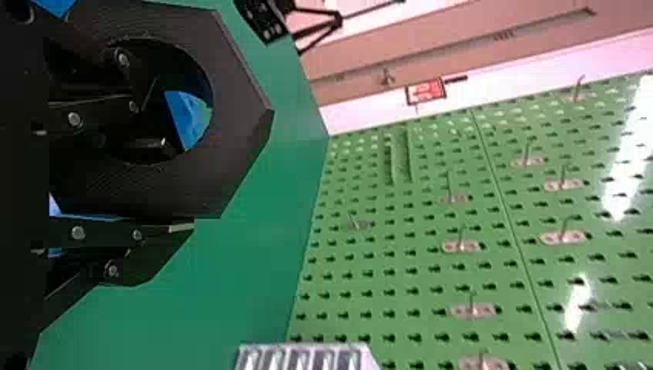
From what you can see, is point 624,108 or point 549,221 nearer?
point 549,221

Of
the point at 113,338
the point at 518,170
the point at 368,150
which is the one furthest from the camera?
the point at 368,150

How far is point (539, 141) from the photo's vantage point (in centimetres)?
89.7

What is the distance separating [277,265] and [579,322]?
1.858ft

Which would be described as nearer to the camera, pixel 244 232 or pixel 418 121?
pixel 244 232

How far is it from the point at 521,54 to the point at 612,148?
884 millimetres

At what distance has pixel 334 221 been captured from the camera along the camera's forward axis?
92.7 centimetres

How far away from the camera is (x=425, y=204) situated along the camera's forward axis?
2.842ft

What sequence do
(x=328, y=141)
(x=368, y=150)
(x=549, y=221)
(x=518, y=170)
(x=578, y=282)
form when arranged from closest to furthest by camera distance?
(x=578, y=282) < (x=549, y=221) < (x=518, y=170) < (x=368, y=150) < (x=328, y=141)

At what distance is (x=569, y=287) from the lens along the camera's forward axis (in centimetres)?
60.4

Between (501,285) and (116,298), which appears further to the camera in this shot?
(501,285)

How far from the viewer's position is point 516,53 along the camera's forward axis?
1502 mm

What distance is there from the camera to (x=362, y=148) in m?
1.14

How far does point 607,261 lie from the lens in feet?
2.02

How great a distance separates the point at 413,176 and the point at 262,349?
0.62 metres

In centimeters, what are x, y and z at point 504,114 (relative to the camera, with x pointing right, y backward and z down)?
(54.7, -102.6, -22.7)

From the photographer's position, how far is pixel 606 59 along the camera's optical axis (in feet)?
4.13

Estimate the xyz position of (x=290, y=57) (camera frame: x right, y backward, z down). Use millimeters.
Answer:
(-112, -985, -386)

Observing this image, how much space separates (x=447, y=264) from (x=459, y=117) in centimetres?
57.1

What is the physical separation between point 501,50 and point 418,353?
148.0 centimetres

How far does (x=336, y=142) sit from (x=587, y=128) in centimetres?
74.3

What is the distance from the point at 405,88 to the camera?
1.58m

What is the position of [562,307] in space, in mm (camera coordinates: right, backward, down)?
(419, -586, 213)
